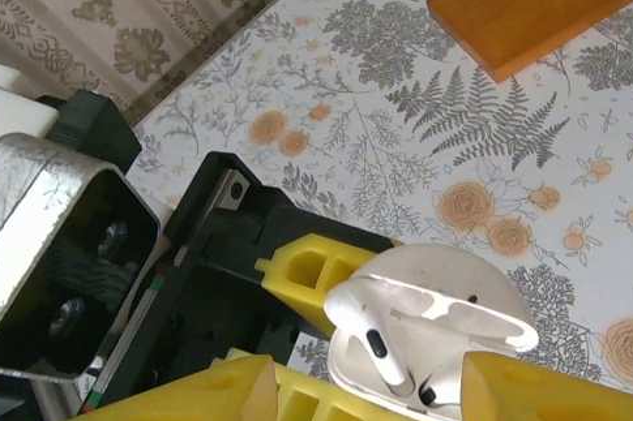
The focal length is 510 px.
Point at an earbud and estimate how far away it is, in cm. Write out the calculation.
Pixel: (354, 303)
Endpoints: (342, 283), (398, 395)
Size in pixels = √((398 − 342)² + (395 − 283)²) = 125 px
Actual size ≈ 2.9 cm
Distance from the camera = focal length × actual size ÷ size in pixels = 510 × 2.9 ÷ 125 = 11.8 cm
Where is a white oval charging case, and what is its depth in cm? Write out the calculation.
Pixel: (453, 305)
Endpoints: (398, 412), (467, 251)
Size in pixels = √((467 − 398)² + (412 − 251)²) = 175 px
Actual size ≈ 4.1 cm
Distance from the camera = focal length × actual size ÷ size in pixels = 510 × 4.1 ÷ 175 = 11.9 cm
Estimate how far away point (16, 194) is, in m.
0.100
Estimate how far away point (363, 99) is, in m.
0.474
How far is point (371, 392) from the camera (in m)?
0.121
